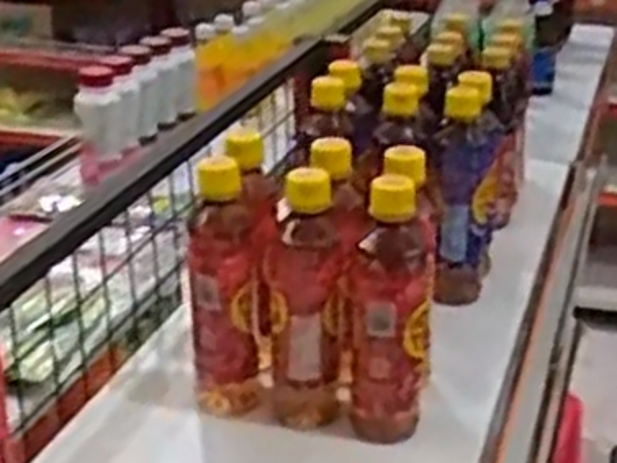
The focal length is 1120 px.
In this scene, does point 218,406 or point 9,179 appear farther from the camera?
point 9,179

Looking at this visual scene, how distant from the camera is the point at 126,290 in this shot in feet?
3.21

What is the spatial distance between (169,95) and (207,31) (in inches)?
7.87

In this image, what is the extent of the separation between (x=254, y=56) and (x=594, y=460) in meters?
1.16

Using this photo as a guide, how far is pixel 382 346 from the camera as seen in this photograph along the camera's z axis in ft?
2.61

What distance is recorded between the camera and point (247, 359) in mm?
848

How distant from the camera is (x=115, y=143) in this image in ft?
4.23

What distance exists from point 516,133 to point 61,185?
50.2 cm

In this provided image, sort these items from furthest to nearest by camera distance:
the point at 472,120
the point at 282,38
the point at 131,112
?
1. the point at 282,38
2. the point at 131,112
3. the point at 472,120

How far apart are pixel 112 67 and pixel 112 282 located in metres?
0.37

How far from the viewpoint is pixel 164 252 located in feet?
3.44

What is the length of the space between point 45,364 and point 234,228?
190 millimetres

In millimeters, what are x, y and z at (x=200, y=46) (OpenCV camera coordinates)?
(-150, -257, 1572)

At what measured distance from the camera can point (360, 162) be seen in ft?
3.41

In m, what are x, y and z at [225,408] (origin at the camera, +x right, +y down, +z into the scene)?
(-0.065, 0.137, 0.860)

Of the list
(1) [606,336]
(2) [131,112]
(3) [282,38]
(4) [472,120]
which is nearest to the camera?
(4) [472,120]

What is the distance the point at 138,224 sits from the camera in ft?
3.37

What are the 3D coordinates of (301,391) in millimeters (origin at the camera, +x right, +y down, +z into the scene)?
(-5, 121, 839)

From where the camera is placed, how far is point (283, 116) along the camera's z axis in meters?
1.40

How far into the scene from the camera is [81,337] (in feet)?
3.01

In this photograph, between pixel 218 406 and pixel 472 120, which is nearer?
pixel 218 406

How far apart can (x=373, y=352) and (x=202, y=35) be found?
849mm

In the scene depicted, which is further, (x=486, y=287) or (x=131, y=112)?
(x=131, y=112)
